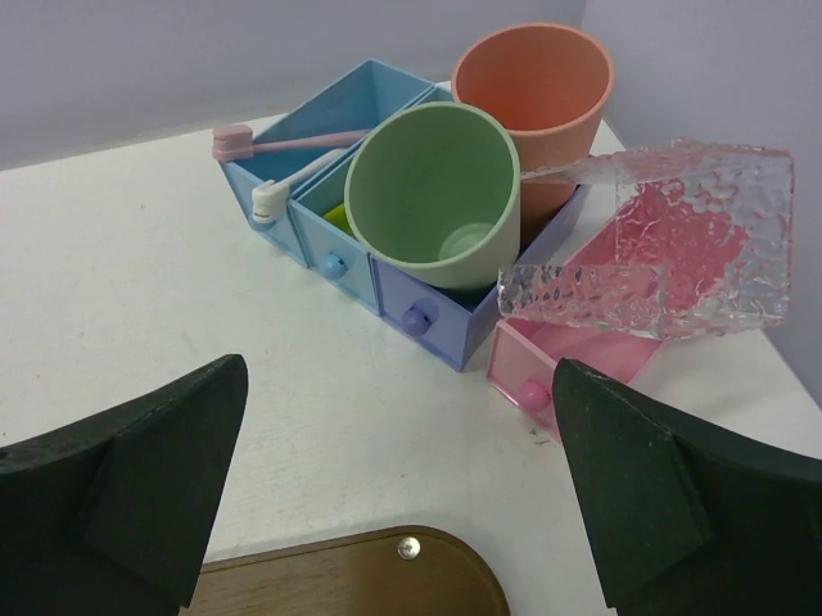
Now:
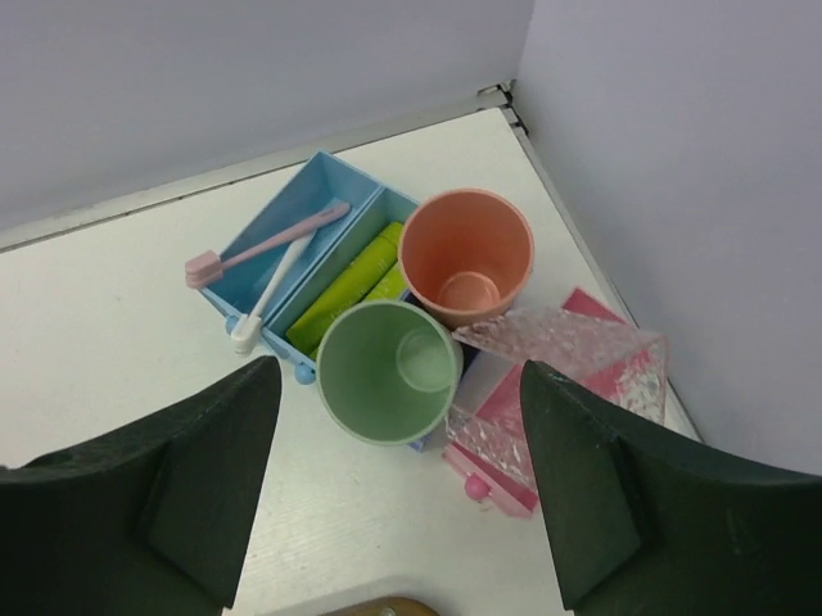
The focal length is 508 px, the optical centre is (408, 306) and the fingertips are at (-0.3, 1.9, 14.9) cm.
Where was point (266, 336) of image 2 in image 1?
[293, 208]
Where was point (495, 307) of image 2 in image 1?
[569, 124]
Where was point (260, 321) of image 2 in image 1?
[288, 188]
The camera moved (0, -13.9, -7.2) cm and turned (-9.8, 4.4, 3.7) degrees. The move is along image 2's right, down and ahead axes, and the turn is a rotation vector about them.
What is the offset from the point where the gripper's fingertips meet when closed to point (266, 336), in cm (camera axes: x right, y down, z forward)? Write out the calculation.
Match in image 1: (293, 208)
Lens distortion: small
Without the rotation = (293, 208) rotated by (9.8, -4.4, -3.7) degrees = (235, 120)
Parallax in y = 120 - 336 = -216 px
Pixels from centre = 120 - 306 = -186 px
Depth = (focal length · move down - pixels from centre · move ahead) / parallax = (508 · (-13.9) - (-186) · (-7.2)) / (-216) = (-7061.2 - 1339.2) / (-216) = -8400.4 / (-216) = 38.9 cm
Right of the camera = (x - centre x) · depth / focal length = (266 - 408) · 38.9 / 508 = -10.9 cm
Down from the camera = (y - centre y) · depth / focal length = (336 - 306) · 38.9 / 508 = 2.3 cm
Offset = (right, down, depth) - fingertips = (-10.9, 2.3, 38.9) - (-0.3, 1.9, 14.9) = (-10.6, 0.4, 24.0) cm
Between the fingers? no
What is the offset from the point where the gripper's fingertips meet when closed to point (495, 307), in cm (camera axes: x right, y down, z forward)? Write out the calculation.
Match in image 1: (569, 124)
Lens distortion: small
Without the rotation = (569, 124) rotated by (9.8, -4.4, -3.7) degrees = (523, 14)
Parallax in y = 14 - 307 = -293 px
Pixels from centre = 14 - 306 = -292 px
Depth = (focal length · move down - pixels from centre · move ahead) / parallax = (508 · (-13.9) - (-292) · (-7.2)) / (-293) = (-7061.2 - 2102.4) / (-293) = -9163.6 / (-293) = 31.3 cm
Right of the camera = (x - centre x) · depth / focal length = (495 - 408) · 31.3 / 508 = 5.4 cm
Down from the camera = (y - centre y) · depth / focal length = (307 - 306) · 31.3 / 508 = 0.1 cm
Offset = (right, down, depth) - fingertips = (5.4, 0.1, 31.3) - (-0.3, 1.9, 14.9) = (5.7, -1.8, 16.4) cm
Between the fingers? no
